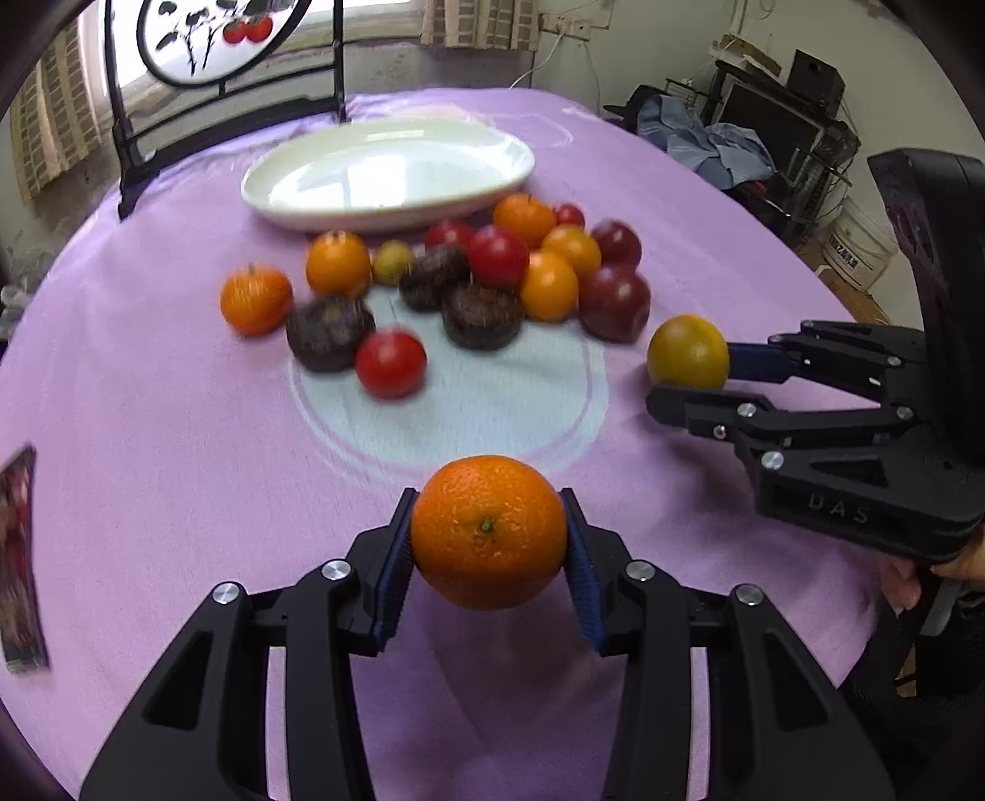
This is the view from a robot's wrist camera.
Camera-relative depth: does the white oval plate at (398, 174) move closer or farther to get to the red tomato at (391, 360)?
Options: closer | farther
closer
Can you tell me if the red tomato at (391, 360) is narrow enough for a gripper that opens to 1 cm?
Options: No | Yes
No
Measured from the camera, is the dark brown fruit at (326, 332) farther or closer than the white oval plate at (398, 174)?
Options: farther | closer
closer
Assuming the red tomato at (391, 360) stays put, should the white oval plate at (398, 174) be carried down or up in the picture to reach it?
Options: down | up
down
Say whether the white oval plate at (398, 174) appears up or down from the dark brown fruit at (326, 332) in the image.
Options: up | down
up
